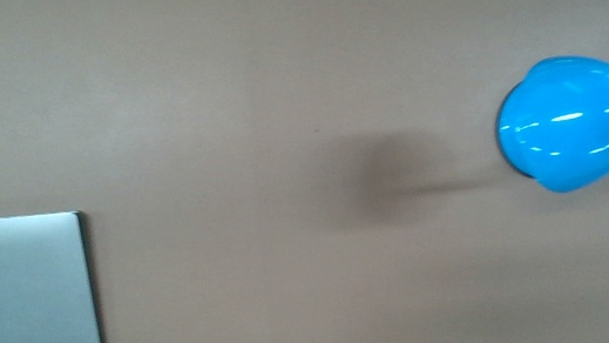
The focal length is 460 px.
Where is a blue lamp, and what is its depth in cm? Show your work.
Position in the image: (572, 138)
Opposite edges: (586, 58), (586, 185)
Span in pixels = 185 − 58 = 127 px
Physical span ≈ 10.4 cm
Distance = focal length × physical span / span in pixels = 460 × 10.4 / 127 = 37.7 cm
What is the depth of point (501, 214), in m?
0.619
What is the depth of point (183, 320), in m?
0.636
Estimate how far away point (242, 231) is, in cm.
62.1
